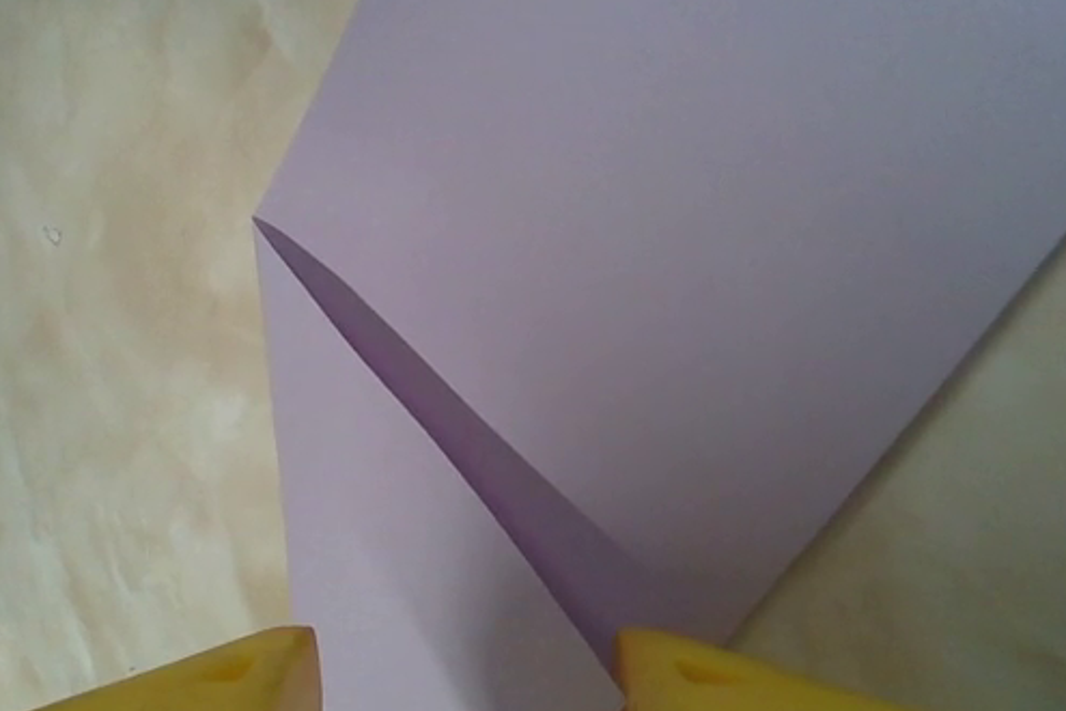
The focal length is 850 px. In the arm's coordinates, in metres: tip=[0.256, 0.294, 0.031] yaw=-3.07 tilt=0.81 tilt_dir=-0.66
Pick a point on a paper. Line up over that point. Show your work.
Paper: at (698, 132)
Going straight down, the gripper lands at: (535, 643)
Offset right in the image ≈ 0.020 m
Offset up in the image ≈ 0.062 m
Image right, in the arm's axes = (cos(yaw), sin(yaw)) = (cos(-3.07), sin(-3.07)) = (-0.997, -0.072)
Image up, in the arm's axes = (-sin(yaw), cos(yaw)) = (0.072, -0.997)
Move = offset right × image right + offset up × image up = 0.020 × (-0.997, -0.072) + 0.062 × (0.072, -0.997) = (-0.015, -0.063) m
Goal = tip + move = (0.256, 0.294) + (-0.015, -0.063) = (0.241, 0.231) m
Length of the move = √((-0.015)² + (-0.063)²) = 0.065 m
Already lined up (within 0.02 m)? 0.065 ≥ 0.02, so no
